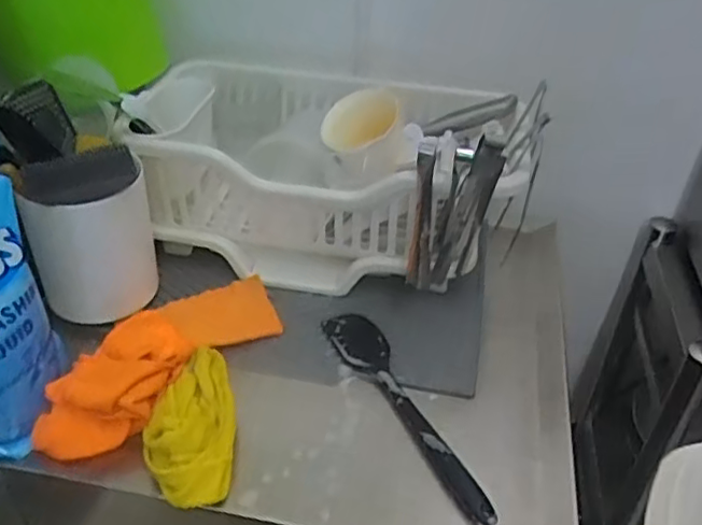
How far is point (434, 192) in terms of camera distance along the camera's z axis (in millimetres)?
656

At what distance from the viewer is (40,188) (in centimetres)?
57.1

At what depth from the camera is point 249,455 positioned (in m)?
0.574

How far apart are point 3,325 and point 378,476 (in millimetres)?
319

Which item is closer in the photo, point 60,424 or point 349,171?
point 60,424

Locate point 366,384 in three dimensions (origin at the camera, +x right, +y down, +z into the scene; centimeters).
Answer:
(1.5, 11.7, 64.6)

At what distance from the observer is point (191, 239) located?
739 millimetres

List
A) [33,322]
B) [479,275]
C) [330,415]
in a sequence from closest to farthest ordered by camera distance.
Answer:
[33,322], [330,415], [479,275]

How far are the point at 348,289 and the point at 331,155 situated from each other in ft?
0.476

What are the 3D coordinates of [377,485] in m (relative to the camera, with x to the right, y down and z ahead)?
(0.022, 0.186, 0.561)

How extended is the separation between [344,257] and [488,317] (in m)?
0.192

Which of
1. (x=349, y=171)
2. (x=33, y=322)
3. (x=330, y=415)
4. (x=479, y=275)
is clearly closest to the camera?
(x=33, y=322)

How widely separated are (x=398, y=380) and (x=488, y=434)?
0.097 m

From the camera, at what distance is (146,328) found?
60.7cm

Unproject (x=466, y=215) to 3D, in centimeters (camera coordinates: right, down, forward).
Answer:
(11.3, -4.6, 65.8)

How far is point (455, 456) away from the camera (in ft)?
1.884

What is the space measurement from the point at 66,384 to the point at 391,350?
302 mm

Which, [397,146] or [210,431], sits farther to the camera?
[397,146]

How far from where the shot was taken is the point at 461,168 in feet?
2.051

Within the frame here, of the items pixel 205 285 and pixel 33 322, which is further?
pixel 205 285

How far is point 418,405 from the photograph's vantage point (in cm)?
62.8

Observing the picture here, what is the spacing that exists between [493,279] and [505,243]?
2.02 inches

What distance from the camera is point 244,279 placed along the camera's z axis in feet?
2.442
